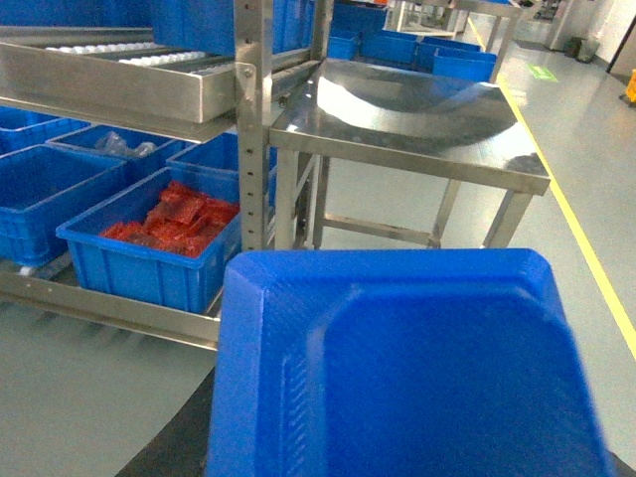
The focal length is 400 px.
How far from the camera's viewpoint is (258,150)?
0.770m

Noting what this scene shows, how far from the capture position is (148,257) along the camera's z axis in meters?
0.860

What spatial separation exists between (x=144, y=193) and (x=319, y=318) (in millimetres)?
1230

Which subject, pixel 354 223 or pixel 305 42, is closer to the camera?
pixel 305 42

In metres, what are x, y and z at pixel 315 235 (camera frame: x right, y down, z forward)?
(-0.046, -0.055, 1.653)

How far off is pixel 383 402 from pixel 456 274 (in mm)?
31

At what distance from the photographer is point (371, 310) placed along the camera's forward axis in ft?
0.226

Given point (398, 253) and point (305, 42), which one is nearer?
point (398, 253)

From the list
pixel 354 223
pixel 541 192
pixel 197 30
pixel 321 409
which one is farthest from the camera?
pixel 354 223

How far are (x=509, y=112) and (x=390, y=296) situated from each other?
1109 mm

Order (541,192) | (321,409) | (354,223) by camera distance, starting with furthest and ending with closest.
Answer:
(354,223)
(541,192)
(321,409)

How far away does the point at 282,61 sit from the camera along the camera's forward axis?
978 mm

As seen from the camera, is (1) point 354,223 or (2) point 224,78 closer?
(2) point 224,78

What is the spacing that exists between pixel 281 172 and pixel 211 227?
436mm

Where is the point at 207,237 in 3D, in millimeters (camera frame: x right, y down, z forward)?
(-335, -32, 1125)

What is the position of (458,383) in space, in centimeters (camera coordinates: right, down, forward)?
(2.2, 2.3, 6.7)

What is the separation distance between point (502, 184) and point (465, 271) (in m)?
0.749

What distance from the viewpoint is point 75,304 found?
38.29 inches

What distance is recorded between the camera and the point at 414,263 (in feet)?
0.274

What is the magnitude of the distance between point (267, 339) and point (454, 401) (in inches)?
1.35

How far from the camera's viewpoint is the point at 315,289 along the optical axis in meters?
0.081

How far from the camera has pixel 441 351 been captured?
6.8 centimetres

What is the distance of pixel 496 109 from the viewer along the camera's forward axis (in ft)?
3.399
